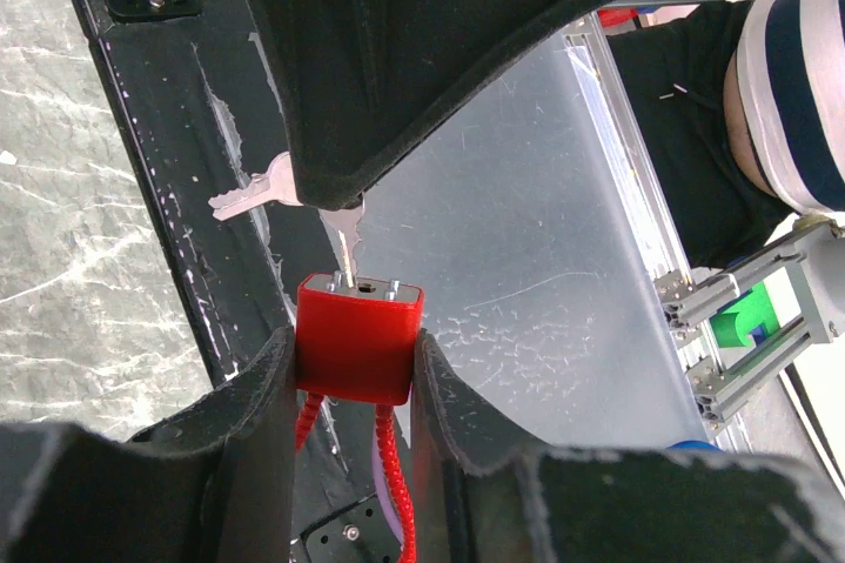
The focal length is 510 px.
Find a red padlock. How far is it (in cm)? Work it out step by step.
Pixel: (355, 321)
Edge pixels: (345, 399), (363, 278)
Span in the image = √((363 - 345)² + (399 - 278)²) = 122 px
Physical span ≈ 3.3 cm
Distance from the camera = focal length × physical span / span in the image = 510 × 3.3 / 122 = 13.8 cm
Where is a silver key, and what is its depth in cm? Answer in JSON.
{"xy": [273, 186], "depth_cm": 13.8}
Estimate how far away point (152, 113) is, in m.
0.383
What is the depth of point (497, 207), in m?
0.521
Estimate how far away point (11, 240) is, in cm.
33.0
